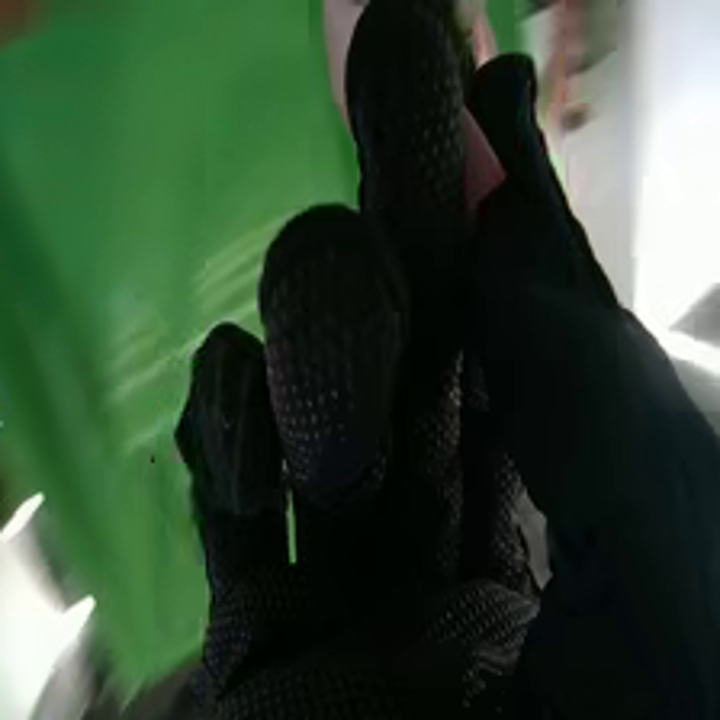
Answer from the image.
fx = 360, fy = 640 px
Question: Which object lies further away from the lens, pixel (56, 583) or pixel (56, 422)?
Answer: Farther: pixel (56, 583)

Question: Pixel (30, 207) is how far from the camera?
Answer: I'd say 1029 mm.

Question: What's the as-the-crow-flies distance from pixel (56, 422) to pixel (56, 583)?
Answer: roughly 2397 mm

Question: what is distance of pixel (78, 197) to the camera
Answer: It's roughly 1054 mm from the lens.

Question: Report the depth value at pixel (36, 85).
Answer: I'd say 987 mm.

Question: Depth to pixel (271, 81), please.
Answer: Depth: 1112 mm.

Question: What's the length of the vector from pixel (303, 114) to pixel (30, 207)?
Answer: Estimated: 795 mm.

